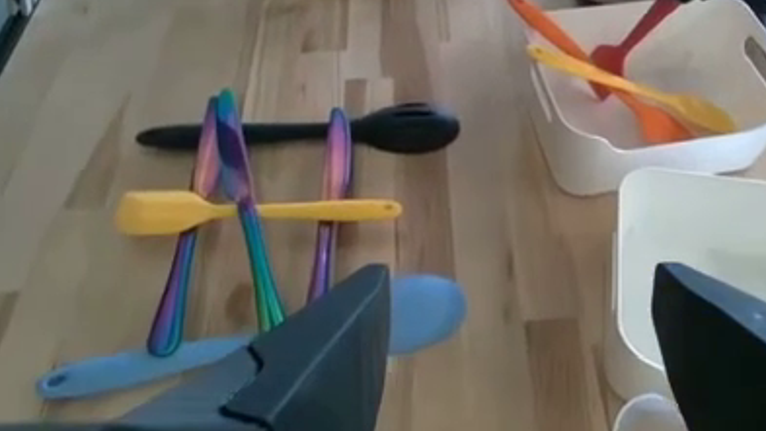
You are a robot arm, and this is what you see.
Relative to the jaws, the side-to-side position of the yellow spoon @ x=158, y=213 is 9.3 inches to the left.
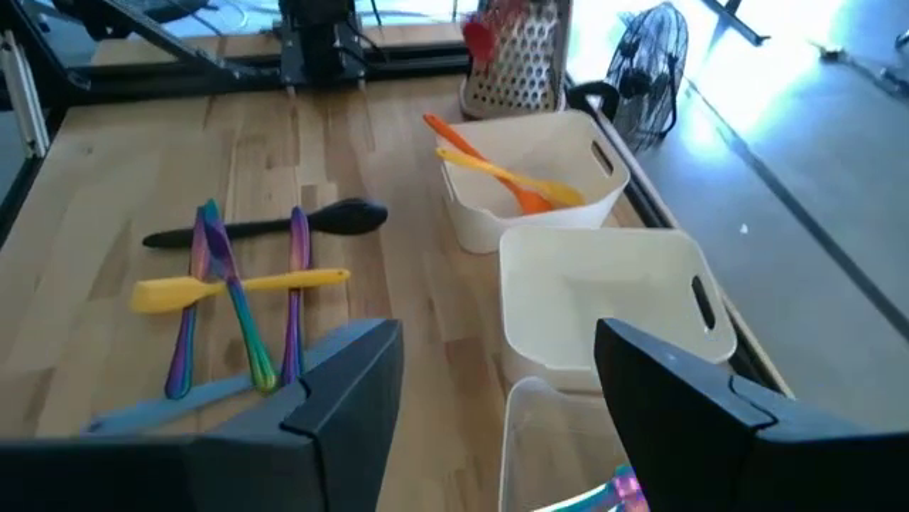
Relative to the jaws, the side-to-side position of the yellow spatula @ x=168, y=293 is 11.6 inches to the left.
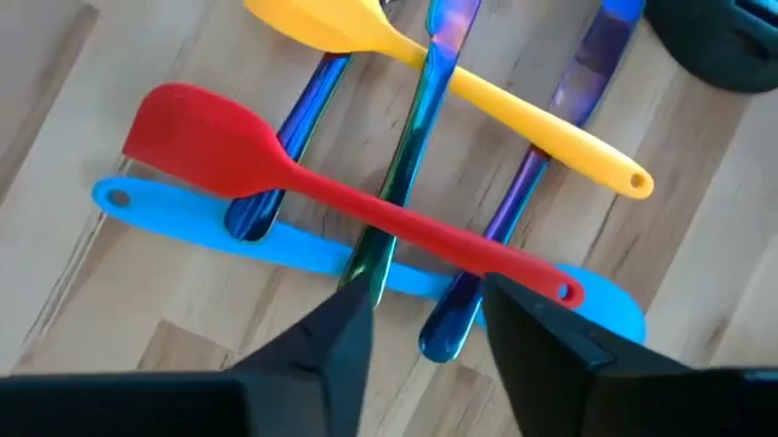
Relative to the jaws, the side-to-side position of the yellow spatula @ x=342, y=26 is 1.3 inches to the left.
